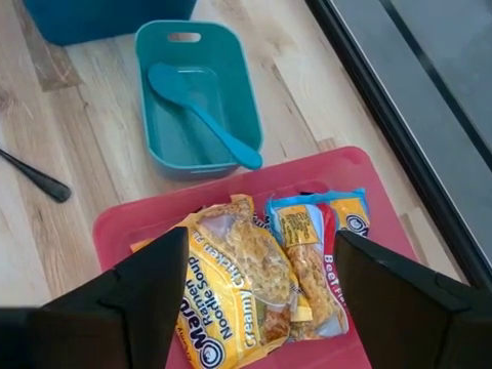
A hand reaching in from which edge of the photo is less likely to knock the red tray at column 339, row 169, right or left?

left

To shove the red tray at column 339, row 169 toward the middle of the image, which side of it do you press on, left or right?

right

